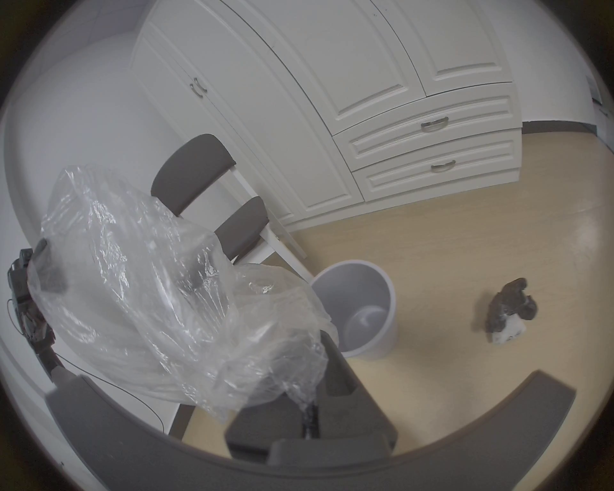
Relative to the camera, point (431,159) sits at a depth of 20.9 in.
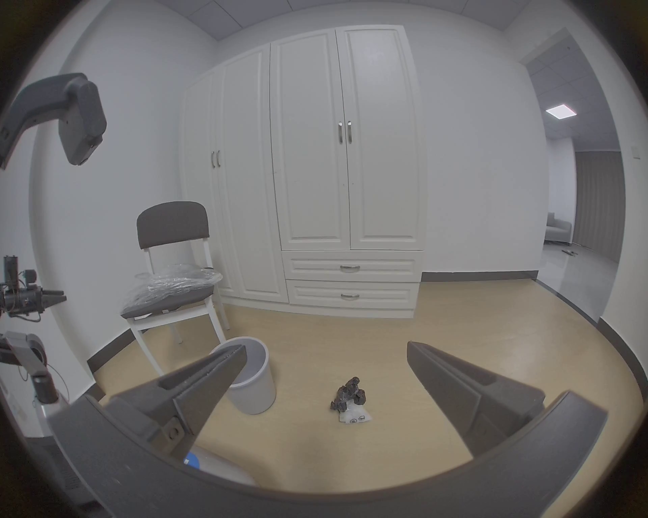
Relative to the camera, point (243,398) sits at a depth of 17.3 in.
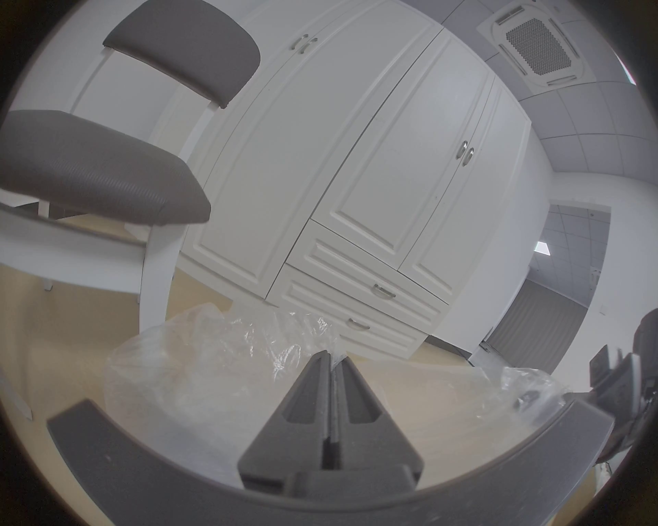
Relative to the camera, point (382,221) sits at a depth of 24.7 in.
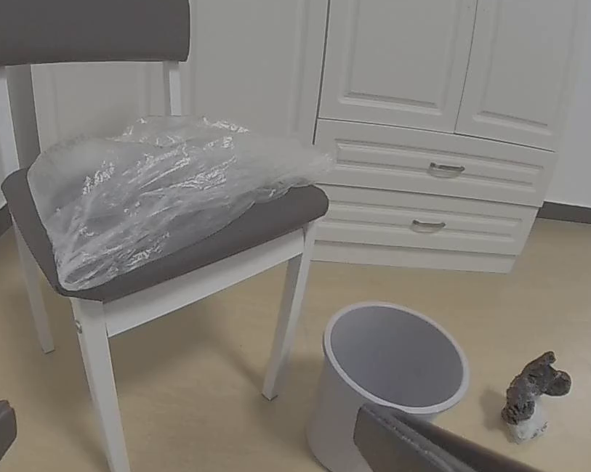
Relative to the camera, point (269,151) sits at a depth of 16.8 in.
